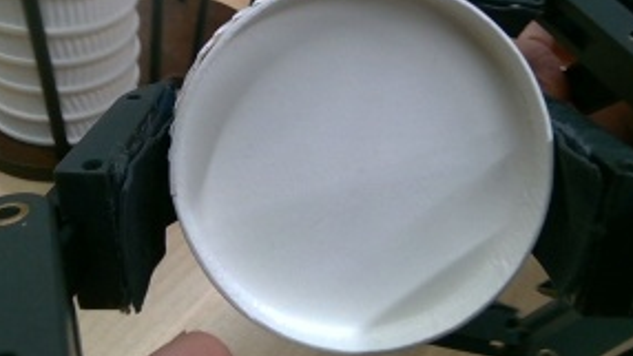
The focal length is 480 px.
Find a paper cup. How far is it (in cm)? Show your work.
Position in the image: (364, 158)
Edge pixels: (171, 162), (552, 162)
Size in pixels = 552 - 171 = 381 px
True size ~ 6.7 cm
Distance = focal length * true size / size in pixels = 480 * 6.7 / 381 = 8.4 cm
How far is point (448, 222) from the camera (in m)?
0.088
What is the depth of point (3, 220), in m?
0.069
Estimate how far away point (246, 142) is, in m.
0.089
